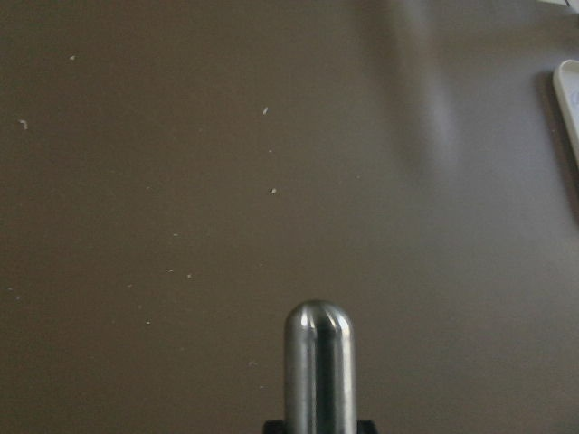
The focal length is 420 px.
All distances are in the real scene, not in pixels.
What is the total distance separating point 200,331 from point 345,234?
16.1cm

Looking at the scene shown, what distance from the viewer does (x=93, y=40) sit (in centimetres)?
35.5

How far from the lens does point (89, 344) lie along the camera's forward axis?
0.293m

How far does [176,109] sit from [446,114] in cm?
32.5

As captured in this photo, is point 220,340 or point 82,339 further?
point 220,340

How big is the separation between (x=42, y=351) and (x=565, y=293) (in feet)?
1.798

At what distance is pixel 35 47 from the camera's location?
1.095 feet

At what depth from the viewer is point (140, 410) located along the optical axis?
0.293 meters

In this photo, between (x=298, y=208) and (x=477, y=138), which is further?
(x=477, y=138)

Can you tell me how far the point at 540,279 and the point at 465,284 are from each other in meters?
0.120

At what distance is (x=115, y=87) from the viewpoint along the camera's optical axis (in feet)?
1.152

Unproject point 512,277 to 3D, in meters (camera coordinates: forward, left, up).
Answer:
(0.478, -0.253, -0.066)

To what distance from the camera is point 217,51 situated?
1.319 ft

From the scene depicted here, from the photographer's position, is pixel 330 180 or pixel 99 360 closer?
pixel 99 360

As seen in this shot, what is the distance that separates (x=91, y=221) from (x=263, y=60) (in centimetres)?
22.8

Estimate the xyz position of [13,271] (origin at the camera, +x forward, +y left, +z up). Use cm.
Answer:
(28.6, 18.9, -3.6)

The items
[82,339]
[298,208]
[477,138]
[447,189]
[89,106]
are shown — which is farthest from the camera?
[477,138]

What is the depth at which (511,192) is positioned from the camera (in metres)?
0.519

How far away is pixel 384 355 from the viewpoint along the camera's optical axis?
382 mm

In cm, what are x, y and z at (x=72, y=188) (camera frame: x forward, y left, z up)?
(31.6, 16.3, 2.3)

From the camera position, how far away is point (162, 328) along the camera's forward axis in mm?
314

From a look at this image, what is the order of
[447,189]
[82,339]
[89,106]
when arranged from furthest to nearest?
[447,189] → [89,106] → [82,339]

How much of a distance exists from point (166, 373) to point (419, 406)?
0.746ft
